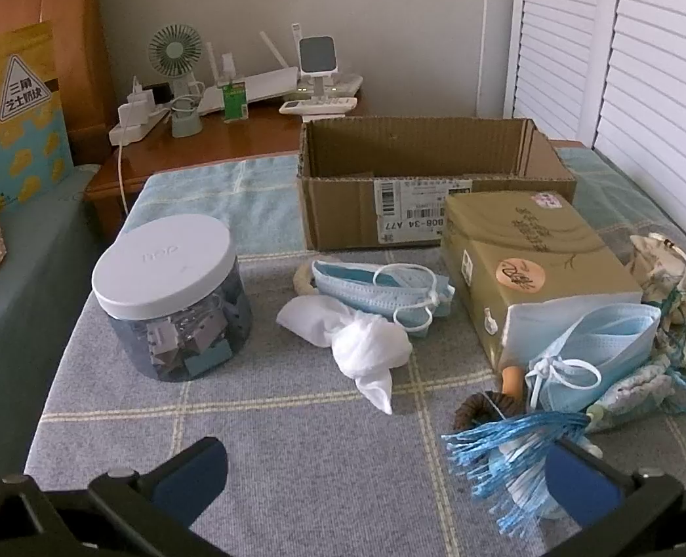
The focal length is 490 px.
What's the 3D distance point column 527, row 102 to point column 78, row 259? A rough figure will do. roughly 89 cm
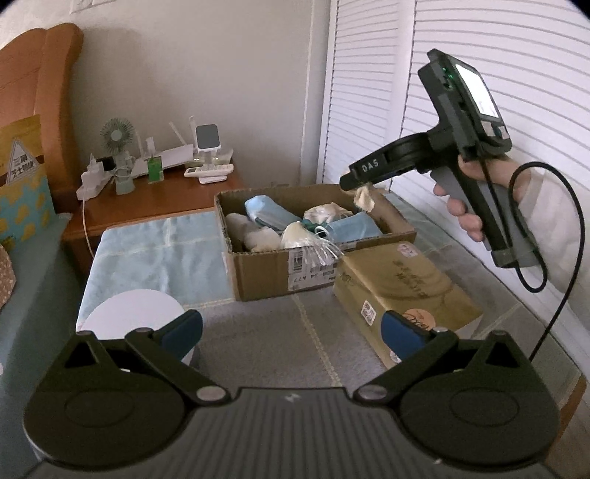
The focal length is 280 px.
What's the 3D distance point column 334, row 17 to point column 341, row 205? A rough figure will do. roughly 76 cm
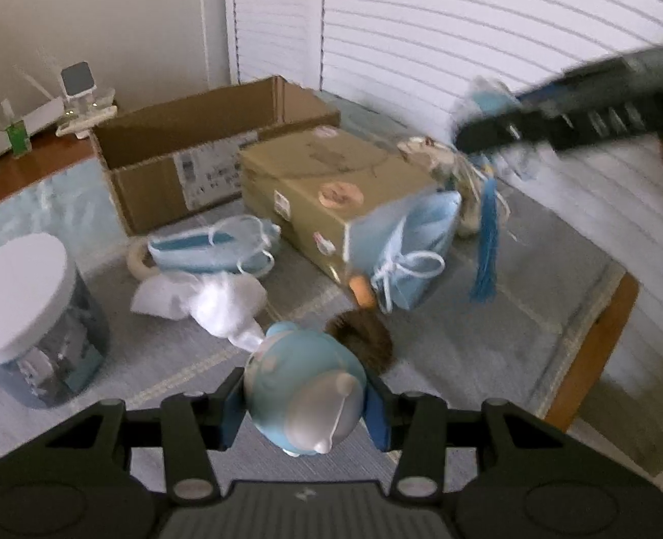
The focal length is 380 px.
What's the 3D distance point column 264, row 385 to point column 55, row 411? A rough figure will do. roughly 17 cm
